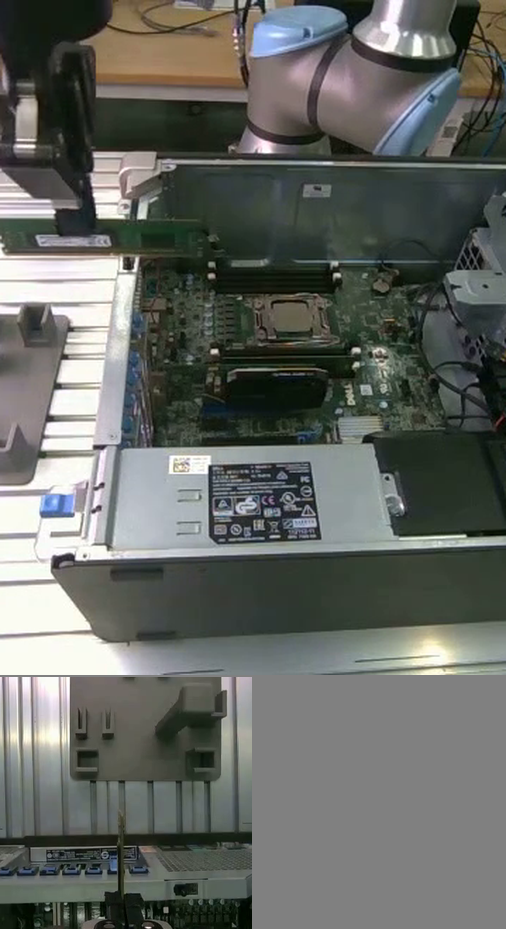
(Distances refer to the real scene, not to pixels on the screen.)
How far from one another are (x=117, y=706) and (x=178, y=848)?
0.205 m

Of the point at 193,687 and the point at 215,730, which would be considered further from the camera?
the point at 215,730

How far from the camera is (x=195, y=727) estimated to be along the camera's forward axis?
0.403 meters

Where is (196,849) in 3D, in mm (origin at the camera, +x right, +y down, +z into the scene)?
(86, 57, 367)

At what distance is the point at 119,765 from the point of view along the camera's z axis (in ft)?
1.309

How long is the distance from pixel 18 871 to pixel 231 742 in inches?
12.85

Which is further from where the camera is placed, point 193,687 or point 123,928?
point 193,687

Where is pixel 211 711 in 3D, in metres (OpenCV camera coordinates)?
(0.076, -0.082, 0.264)

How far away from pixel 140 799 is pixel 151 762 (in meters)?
0.054

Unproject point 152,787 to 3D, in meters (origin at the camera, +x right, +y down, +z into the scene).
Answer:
(0.036, -0.022, 0.413)

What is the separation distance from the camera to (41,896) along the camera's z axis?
233 millimetres

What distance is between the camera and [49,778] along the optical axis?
39.8 centimetres

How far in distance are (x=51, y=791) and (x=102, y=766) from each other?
7.9cm

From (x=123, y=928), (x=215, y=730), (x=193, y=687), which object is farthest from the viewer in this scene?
(x=215, y=730)

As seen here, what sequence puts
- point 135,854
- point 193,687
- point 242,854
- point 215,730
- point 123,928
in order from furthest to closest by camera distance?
point 215,730, point 135,854, point 242,854, point 193,687, point 123,928

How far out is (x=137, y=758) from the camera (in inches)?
15.75

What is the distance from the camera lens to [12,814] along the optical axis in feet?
1.297

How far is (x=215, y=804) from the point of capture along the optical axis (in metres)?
0.416

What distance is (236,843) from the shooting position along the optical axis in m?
0.389

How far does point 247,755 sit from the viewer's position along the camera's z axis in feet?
1.369

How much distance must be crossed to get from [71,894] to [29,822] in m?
0.191

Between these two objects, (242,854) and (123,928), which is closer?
(123,928)

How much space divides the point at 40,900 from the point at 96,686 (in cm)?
28.7
